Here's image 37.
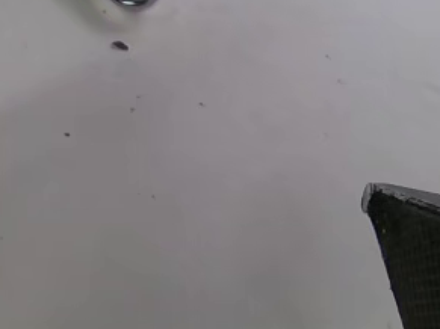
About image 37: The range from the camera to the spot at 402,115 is 18.9 centimeters.
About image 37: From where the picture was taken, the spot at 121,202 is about 15.2 centimeters away.
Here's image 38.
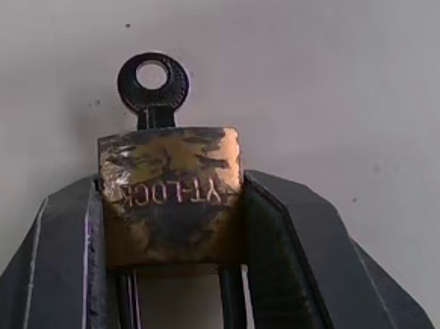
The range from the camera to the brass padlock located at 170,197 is 9.2 centimeters.
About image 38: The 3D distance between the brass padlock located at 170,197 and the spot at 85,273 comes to 2.5 centimeters.
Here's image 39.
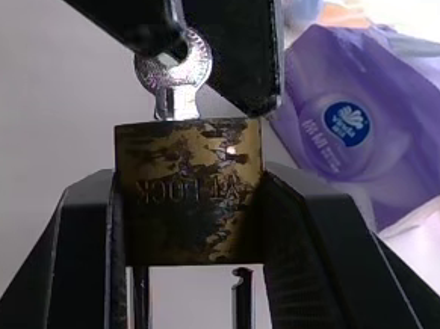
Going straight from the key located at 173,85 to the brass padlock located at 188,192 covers 1.7 centimeters.
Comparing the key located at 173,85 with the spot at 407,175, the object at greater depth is the spot at 407,175.
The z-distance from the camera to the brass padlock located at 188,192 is 9.1 centimeters.
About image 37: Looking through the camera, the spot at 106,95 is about 17.3 centimeters away.
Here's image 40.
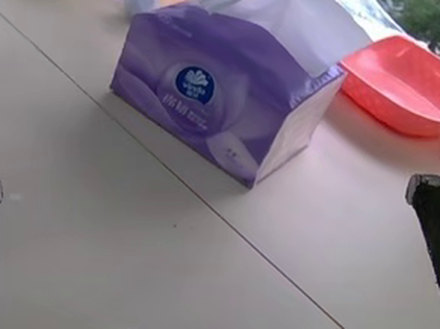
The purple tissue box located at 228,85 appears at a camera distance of 33.0 centimeters.
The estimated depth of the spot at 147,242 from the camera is 30.0 centimeters.
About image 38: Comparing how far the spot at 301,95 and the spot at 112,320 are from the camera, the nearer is the spot at 112,320.
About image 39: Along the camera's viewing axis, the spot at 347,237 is 7.5 centimeters out.
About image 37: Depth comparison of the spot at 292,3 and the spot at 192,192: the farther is the spot at 292,3.
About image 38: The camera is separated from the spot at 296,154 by 11.6 centimeters.
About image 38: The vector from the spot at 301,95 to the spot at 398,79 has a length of 2.0 centimeters.
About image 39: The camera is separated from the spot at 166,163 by 9.1 centimeters.
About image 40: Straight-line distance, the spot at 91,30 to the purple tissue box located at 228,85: 17.9 centimeters.
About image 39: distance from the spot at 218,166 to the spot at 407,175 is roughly 22.1 centimeters
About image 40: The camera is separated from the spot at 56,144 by 33.9 centimeters.
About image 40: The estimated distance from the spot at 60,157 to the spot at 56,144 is 1.2 centimeters.
